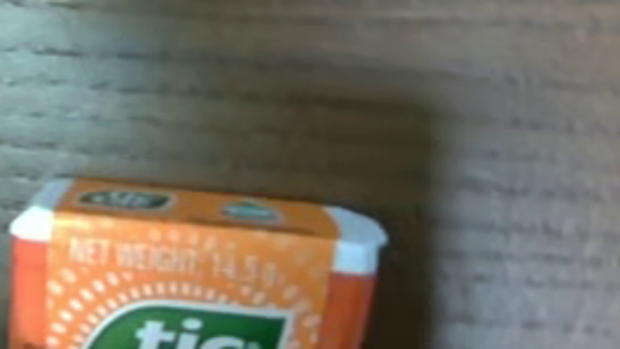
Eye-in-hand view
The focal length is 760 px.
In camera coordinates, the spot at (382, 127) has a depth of 0.090m.
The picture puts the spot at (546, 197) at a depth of 0.094m.
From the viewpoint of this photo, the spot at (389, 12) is 0.087m away.
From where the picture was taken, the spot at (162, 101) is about 0.085m away.
